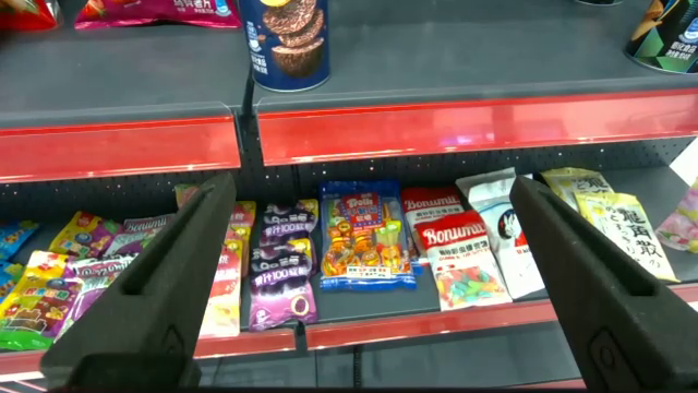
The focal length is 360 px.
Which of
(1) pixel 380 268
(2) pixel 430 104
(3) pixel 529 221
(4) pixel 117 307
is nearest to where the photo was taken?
(4) pixel 117 307

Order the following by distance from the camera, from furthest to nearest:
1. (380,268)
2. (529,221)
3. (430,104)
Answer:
1. (380,268)
2. (430,104)
3. (529,221)

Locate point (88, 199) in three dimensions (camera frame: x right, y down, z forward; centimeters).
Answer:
(-55.9, -0.6, 76.6)

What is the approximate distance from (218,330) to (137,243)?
25.3 cm

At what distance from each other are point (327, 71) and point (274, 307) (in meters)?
0.42

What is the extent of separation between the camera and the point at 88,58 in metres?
0.34

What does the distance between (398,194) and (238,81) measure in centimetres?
48.0

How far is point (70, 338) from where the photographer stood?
0.218ft

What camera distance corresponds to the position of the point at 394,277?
0.60 m

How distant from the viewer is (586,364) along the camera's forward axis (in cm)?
8.9

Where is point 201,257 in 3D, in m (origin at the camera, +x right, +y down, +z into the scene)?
(-0.040, 0.015, 0.098)

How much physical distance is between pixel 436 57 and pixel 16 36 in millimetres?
430

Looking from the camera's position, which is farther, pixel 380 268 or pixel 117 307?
pixel 380 268

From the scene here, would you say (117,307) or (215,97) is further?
(215,97)

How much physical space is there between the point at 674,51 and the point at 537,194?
0.31 meters

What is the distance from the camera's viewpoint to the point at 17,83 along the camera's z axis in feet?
1.00

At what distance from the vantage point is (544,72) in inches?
11.92

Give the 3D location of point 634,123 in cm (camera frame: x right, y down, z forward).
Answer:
(23.8, -6.5, 29.7)

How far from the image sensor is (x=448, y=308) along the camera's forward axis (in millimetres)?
601

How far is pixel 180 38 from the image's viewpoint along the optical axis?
1.180 ft

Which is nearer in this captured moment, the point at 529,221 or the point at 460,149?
the point at 529,221

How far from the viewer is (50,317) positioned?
0.66 meters

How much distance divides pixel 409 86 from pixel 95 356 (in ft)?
0.88
